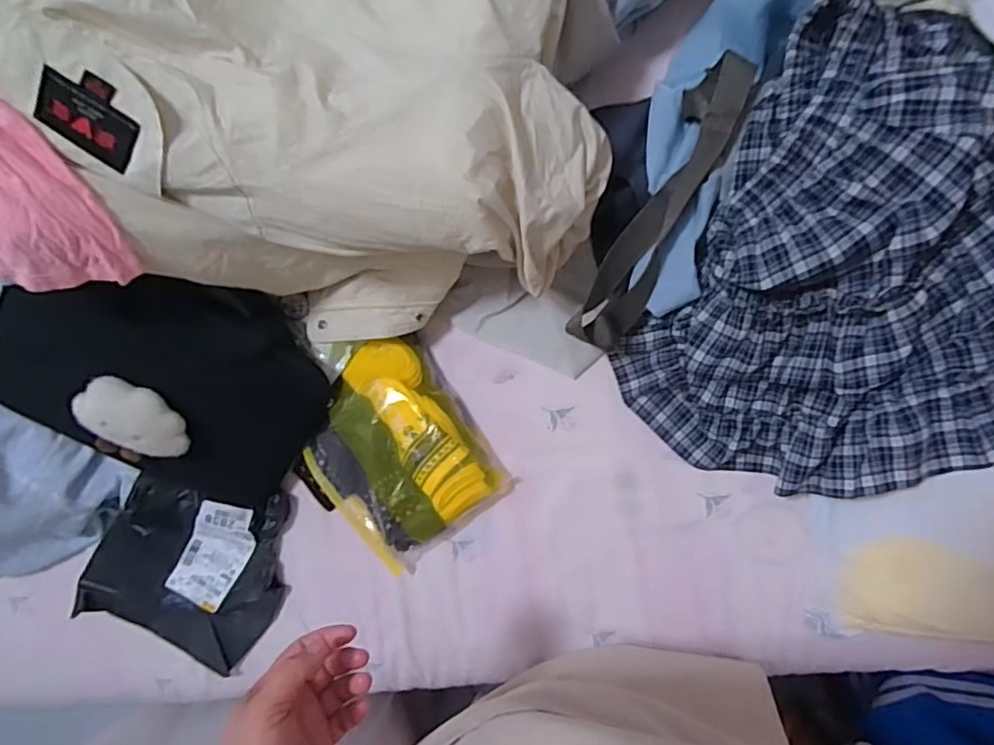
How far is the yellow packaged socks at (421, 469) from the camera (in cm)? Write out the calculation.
Opposite edges: (317, 346), (449, 533)
Real size ≈ 28.2 cm
Size in the image = √((449 - 317)² + (533 - 346)²) = 229 px
Focal length ≈ 570 px
Depth = focal length · real size / size in the image = 570 · 28.2 / 229 = 70.2 cm
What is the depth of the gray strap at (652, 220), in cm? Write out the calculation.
Opposite edges: (743, 57), (591, 345)
Real size ≈ 33.9 cm
Size in the image = √((743 - 591)² + (345 - 57)²) = 326 px
Depth = focal length · real size / size in the image = 570 · 33.9 / 326 = 59.3 cm
